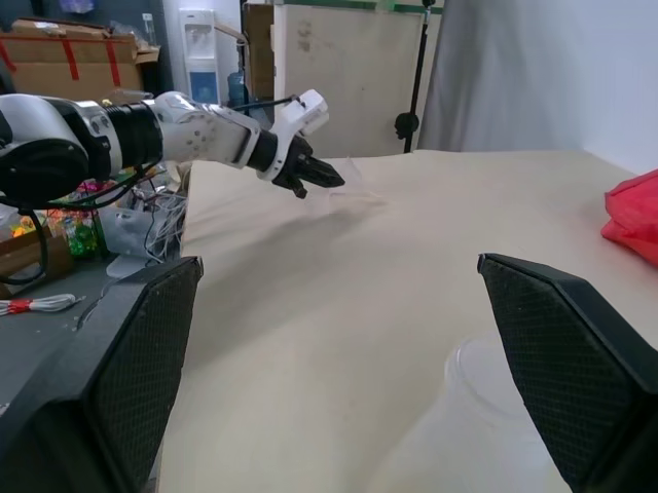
viewer distance to the point at (519, 330) = 8.5 cm
the point at (568, 335) distance from viewpoint = 6.9 cm
farther one between the point at (402, 76) and the point at (377, 428) = The point at (402, 76)
further back: the point at (404, 98) or the point at (123, 465) = The point at (404, 98)
the point at (369, 418) distance from viewpoint = 27.9 cm
